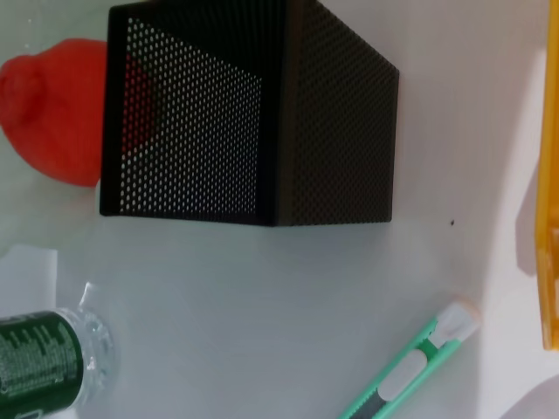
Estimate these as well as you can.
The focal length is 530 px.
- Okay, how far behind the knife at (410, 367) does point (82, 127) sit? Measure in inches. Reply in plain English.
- Approximately 2.0 inches.
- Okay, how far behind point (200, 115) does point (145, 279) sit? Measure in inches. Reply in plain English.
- Approximately 3.5 inches.
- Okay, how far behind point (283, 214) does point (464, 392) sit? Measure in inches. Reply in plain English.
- Approximately 2.9 inches.
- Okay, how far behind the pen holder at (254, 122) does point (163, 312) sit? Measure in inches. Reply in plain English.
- Approximately 1.7 inches.
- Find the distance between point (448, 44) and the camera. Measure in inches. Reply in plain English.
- 9.4 inches, roughly.
